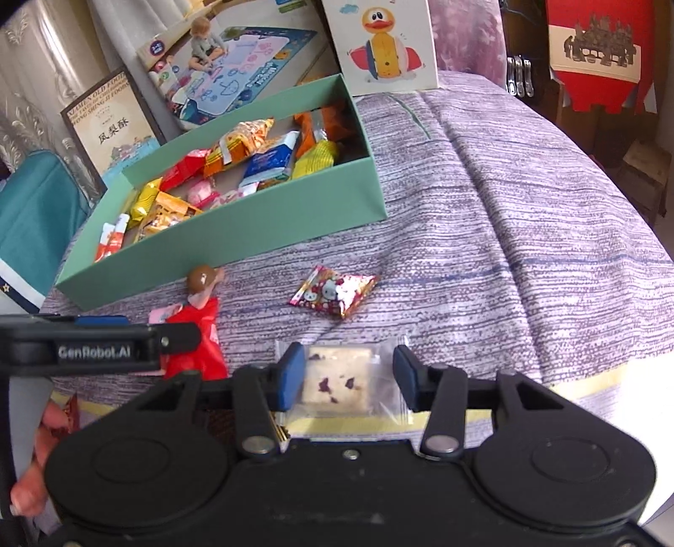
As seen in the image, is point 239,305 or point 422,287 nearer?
point 422,287

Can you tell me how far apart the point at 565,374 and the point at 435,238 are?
12.7 centimetres

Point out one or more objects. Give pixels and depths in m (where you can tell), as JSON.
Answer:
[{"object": "clear-wrapped white biscuit", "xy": [337, 379]}, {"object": "cartoon-cat candy", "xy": [333, 295], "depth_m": 0.196}]

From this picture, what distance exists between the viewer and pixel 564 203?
8.63 inches

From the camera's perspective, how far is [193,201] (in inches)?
12.51

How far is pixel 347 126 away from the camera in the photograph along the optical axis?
1.015 ft

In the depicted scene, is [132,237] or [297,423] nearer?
[297,423]

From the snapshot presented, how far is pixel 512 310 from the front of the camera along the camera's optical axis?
16.9cm

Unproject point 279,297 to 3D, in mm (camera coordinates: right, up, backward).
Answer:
(-50, -14, -223)

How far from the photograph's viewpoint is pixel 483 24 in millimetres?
388

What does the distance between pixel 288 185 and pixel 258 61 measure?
364 mm

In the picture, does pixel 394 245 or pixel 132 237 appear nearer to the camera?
pixel 394 245

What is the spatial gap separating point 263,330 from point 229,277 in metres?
0.066

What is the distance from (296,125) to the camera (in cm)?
38.2

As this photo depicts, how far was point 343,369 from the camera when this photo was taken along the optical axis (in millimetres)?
135

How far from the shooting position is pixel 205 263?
25.6 centimetres

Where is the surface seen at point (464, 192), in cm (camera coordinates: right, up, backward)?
(9.5, 7.0, -23.8)

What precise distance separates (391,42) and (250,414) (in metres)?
0.452
